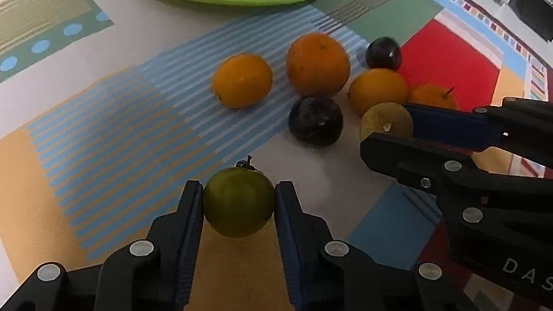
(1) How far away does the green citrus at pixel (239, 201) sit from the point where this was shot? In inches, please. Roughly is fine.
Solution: Estimated at 4 in.
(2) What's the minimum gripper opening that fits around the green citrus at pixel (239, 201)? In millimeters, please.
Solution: Approximately 28 mm.
